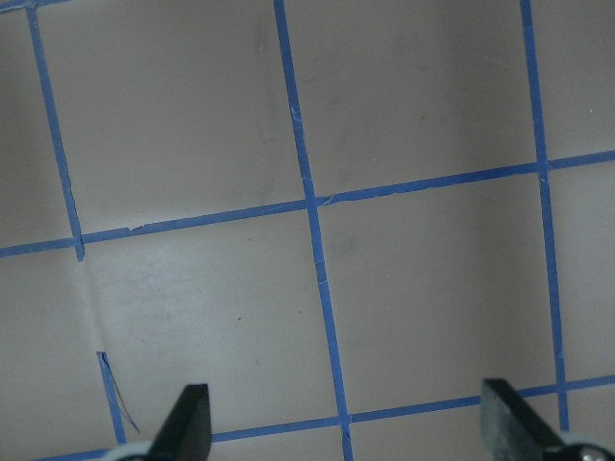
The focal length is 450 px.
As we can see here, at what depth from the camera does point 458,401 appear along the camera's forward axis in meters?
0.49

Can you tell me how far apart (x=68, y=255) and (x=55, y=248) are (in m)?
0.02

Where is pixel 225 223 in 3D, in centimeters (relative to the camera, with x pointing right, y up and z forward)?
(-8.7, 0.8, 46.3)

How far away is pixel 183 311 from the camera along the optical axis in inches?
18.70

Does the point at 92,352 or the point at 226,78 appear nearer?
the point at 226,78

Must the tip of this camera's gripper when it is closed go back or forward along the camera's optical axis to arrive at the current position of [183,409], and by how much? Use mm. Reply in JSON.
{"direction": "back", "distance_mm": 33}

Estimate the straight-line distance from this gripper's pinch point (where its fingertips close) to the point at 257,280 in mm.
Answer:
317

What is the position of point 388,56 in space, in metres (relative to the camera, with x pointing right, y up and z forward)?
(0.078, 0.172, 0.441)

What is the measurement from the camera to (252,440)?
0.49 metres

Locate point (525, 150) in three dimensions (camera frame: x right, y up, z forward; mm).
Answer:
(218, 81, 452)

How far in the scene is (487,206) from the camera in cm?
45.9

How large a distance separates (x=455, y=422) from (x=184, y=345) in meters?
0.31

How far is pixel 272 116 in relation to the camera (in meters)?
0.45

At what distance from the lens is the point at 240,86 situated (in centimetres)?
44.5

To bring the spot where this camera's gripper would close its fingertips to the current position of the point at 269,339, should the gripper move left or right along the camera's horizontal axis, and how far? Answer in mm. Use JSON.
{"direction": "left", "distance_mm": 55}

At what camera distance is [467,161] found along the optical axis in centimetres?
45.4

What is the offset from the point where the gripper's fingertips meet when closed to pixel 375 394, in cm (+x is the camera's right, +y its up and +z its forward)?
(6.0, -12.0, 32.5)

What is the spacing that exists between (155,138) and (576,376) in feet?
1.68

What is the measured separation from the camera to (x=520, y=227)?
0.46 m

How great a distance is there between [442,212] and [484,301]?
0.10 meters

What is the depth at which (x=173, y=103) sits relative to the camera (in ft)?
1.47

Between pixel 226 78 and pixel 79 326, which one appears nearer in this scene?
pixel 226 78

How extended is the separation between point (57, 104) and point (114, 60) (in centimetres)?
7.4

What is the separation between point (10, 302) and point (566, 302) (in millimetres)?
591

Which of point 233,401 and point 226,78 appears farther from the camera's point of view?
point 233,401
